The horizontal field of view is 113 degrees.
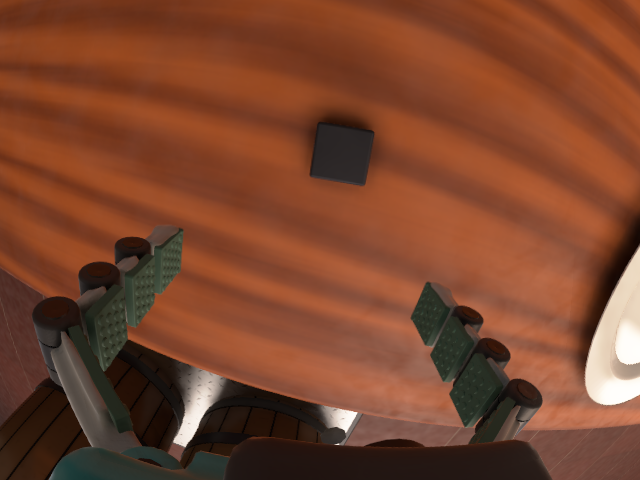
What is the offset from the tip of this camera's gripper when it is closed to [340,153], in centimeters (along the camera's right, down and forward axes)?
(1.9, -6.7, 3.5)

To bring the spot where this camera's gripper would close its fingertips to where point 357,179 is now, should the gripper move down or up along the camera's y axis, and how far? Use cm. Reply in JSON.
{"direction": "up", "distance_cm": 5.3}

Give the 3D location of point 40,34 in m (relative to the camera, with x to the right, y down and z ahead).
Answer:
(-0.255, -0.188, 0.173)

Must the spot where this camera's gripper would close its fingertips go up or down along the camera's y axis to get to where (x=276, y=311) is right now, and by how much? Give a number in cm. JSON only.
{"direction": "down", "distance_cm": 3.7}

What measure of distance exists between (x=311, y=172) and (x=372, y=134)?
0.139 feet

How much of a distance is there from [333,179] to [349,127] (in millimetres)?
32

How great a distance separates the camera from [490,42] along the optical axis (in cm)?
16.1

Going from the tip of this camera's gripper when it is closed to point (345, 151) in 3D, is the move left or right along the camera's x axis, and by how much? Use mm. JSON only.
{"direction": "right", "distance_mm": 22}

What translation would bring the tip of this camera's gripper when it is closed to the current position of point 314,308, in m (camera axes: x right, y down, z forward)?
(0.003, 0.033, 0.087)

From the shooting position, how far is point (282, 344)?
0.250 meters

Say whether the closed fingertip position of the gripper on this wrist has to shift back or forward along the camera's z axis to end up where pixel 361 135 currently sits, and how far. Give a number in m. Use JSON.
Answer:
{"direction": "forward", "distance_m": 0.030}

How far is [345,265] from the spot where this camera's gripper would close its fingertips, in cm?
7.7

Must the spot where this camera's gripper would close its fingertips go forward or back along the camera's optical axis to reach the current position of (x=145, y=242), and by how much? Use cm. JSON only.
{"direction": "back", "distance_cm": 3.5}

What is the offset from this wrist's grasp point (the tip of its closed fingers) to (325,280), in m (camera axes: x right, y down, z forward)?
(0.011, 0.011, 0.078)

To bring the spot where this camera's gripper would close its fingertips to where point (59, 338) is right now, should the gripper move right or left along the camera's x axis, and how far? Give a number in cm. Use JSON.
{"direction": "left", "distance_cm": 6.0}

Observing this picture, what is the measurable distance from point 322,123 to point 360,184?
0.042 m

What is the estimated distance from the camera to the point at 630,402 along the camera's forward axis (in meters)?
0.260

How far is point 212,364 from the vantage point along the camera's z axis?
0.266 metres

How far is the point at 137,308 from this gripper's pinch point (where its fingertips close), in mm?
75

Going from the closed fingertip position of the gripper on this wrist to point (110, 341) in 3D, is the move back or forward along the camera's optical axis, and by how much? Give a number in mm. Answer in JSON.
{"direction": "back", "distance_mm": 68}
